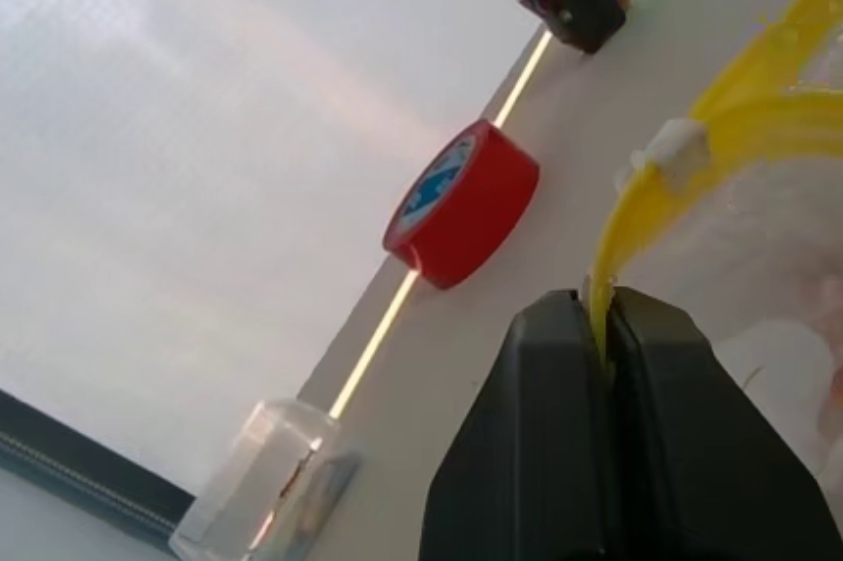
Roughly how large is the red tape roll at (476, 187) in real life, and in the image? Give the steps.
Physical size ≈ 10.2 cm
Edge pixels: (416, 269), (511, 142)
Apparent size = √((511 - 416)² + (269 - 142)²) = 159 px
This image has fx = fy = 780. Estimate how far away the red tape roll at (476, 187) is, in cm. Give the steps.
Distance = focal length × physical size / apparent size = 780 × 10.2 / 159 = 50.0 cm
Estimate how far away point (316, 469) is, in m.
0.441
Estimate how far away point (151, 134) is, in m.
0.795
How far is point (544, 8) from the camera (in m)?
0.585
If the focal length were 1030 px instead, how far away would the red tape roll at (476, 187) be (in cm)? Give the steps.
Distance = focal length × physical size / apparent size = 1030 × 10.2 / 159 = 66.1 cm
